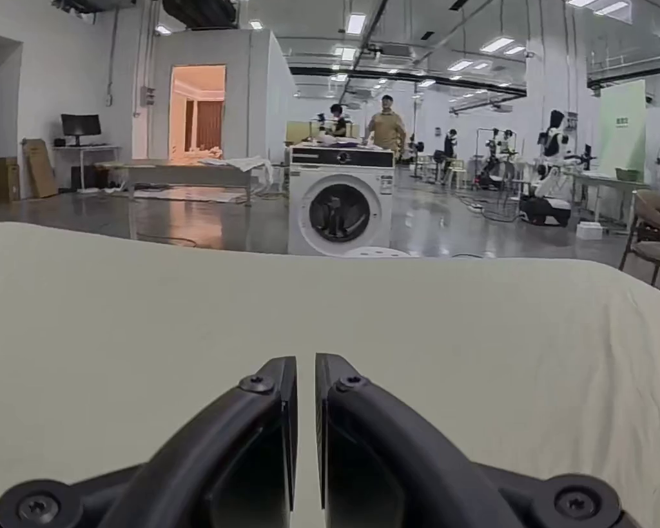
In this image, the depth of point [236, 29] is roughly 582 cm.
The distance between the lens and point [196, 391] is 40 cm.
In camera coordinates, point [147, 13] has a depth of 509 cm.
Checking point [417, 112] against point [405, 323], the one with less depth is point [405, 323].
The distance of point [236, 29] from point [417, 112] is about 419 cm.
